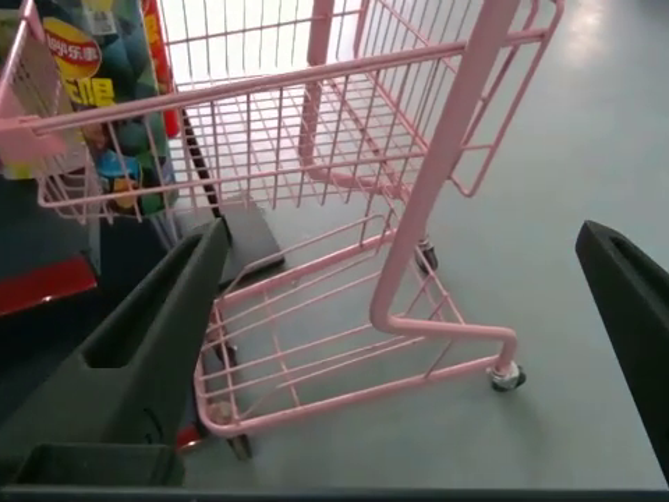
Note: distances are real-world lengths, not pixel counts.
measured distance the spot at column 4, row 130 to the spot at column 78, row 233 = 266 millimeters.
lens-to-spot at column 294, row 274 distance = 1101 millimeters.
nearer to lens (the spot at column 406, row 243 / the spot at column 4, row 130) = The spot at column 4, row 130.
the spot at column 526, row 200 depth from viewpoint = 1389 millimeters.
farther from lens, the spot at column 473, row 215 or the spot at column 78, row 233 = The spot at column 473, row 215.
